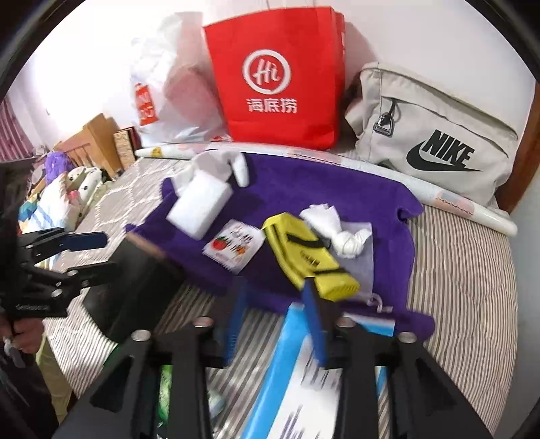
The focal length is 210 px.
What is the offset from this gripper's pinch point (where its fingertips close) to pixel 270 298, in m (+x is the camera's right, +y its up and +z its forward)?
(-0.004, -0.025, 0.051)

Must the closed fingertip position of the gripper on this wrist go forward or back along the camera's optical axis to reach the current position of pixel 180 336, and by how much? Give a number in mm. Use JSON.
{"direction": "back", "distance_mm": 63}

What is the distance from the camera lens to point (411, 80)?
19.9 centimetres

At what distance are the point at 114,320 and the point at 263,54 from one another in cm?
40.9

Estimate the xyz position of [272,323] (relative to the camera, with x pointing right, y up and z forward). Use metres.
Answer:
(-0.002, -0.097, 0.200)

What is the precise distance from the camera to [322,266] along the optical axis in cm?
18.5

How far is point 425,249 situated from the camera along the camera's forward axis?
8.96 inches

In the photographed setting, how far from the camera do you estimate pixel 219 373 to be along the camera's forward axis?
0.169m

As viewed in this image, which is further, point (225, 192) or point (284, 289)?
point (225, 192)

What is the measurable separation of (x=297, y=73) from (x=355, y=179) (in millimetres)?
192

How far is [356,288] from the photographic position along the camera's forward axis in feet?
0.540

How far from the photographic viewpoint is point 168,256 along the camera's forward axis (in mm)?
205

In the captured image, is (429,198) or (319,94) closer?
(429,198)

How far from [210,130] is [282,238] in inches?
13.36

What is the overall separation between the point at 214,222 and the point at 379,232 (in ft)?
0.725

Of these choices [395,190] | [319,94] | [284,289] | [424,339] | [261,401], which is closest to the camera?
[261,401]

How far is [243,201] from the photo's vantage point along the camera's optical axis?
0.303 metres

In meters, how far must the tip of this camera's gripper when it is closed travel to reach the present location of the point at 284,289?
0.087

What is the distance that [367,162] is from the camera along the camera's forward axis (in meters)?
0.310

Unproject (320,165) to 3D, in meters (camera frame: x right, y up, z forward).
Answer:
(0.067, 0.093, 0.290)

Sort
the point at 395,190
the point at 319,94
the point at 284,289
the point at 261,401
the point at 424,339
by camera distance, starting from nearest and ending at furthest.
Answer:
the point at 261,401 < the point at 424,339 < the point at 284,289 < the point at 395,190 < the point at 319,94

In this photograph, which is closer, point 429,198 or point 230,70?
point 429,198

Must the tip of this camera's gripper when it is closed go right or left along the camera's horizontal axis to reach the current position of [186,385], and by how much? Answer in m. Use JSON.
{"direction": "left", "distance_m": 0.027}

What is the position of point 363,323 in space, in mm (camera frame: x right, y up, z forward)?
(68, -71, 136)

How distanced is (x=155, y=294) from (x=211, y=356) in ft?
0.566

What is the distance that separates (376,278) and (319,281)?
0.094 m

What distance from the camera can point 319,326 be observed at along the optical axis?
0.077m
